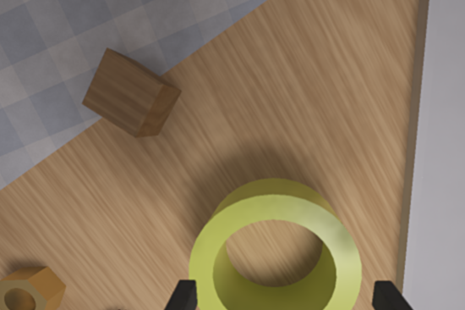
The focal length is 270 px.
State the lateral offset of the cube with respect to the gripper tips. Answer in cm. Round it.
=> left 9 centimetres
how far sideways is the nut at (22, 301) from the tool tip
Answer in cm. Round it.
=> left 21 centimetres
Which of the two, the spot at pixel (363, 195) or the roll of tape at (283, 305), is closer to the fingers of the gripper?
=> the roll of tape
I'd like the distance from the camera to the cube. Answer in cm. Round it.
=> 16 centimetres
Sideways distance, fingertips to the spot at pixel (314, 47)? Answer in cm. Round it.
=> right 2 centimetres
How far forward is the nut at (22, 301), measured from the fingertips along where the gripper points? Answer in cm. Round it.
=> 8 centimetres
